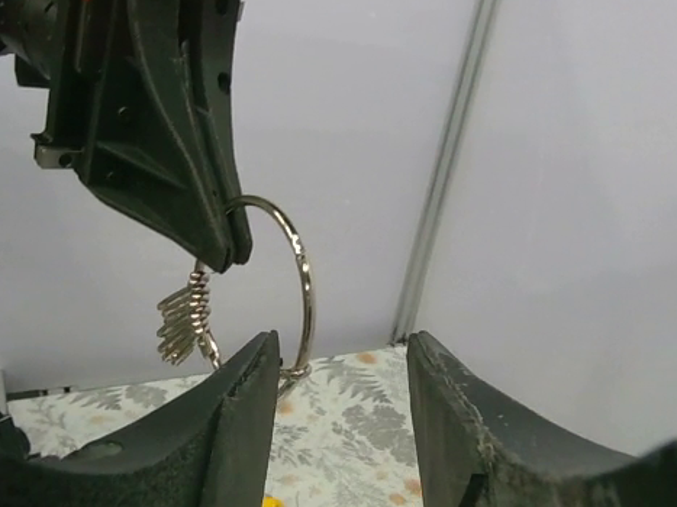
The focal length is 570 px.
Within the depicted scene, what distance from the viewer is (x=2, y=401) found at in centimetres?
76.1

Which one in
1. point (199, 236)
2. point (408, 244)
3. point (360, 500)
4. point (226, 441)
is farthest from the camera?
point (408, 244)

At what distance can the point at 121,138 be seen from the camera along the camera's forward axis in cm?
24.5

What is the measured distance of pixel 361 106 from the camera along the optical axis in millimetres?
950

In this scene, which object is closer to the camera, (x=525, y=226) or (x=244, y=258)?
(x=244, y=258)

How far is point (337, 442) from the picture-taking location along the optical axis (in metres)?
0.814

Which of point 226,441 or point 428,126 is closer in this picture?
point 226,441

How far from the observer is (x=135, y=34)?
8.80 inches

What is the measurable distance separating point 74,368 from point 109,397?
10.4cm

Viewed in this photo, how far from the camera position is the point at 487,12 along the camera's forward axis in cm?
97.2

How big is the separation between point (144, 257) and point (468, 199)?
569mm

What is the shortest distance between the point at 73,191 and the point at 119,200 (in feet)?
1.929

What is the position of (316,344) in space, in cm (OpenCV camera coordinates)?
(-4.2, 17.7, 110.5)

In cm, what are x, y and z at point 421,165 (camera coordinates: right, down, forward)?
(15.3, -16.2, 105.7)

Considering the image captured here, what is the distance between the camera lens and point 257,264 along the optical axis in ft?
3.184

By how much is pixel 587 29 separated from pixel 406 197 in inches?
15.97

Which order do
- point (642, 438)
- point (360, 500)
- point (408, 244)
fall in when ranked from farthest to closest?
point (408, 244) > point (642, 438) > point (360, 500)

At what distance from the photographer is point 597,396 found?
82.3 centimetres

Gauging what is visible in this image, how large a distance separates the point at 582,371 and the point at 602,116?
1.236 ft

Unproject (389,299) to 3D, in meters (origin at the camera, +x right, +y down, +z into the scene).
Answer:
(0.103, 0.094, 1.154)

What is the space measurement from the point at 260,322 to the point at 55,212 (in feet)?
1.270

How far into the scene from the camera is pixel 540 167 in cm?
90.1

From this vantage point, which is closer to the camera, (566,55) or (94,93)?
(94,93)
